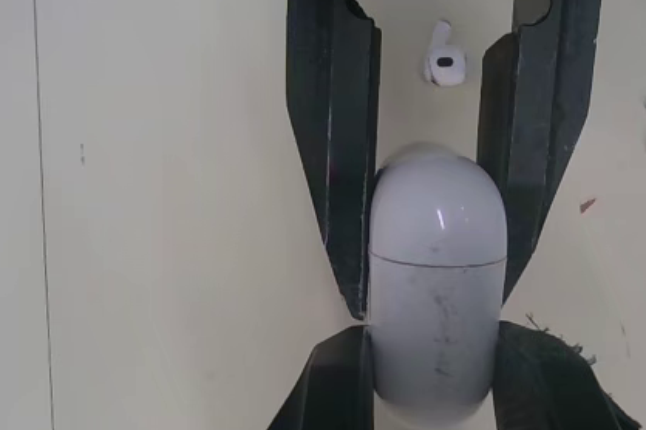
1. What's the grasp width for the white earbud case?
approx. 2.0 centimeters
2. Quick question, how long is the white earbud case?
approx. 4.1 centimeters
